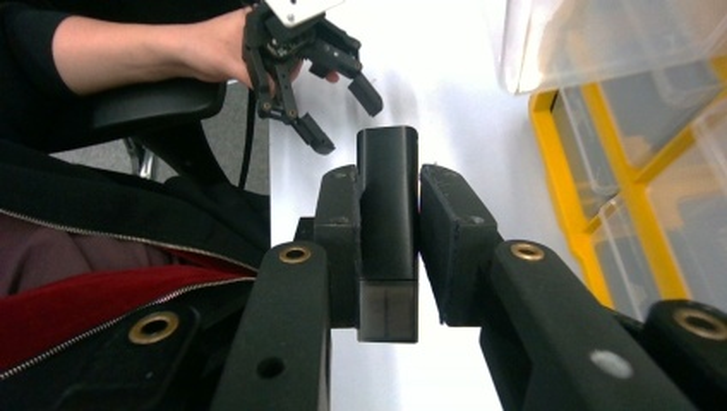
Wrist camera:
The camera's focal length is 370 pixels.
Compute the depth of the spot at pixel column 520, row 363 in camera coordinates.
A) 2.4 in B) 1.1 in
A
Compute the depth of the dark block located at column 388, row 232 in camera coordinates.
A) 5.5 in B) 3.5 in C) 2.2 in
B
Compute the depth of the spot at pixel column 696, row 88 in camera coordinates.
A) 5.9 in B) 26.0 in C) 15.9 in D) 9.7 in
A
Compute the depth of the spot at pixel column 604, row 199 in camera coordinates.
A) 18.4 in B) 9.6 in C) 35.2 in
B
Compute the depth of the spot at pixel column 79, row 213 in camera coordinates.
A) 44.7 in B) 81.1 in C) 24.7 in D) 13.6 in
D
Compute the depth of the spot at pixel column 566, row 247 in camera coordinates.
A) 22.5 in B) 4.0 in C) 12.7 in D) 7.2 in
C
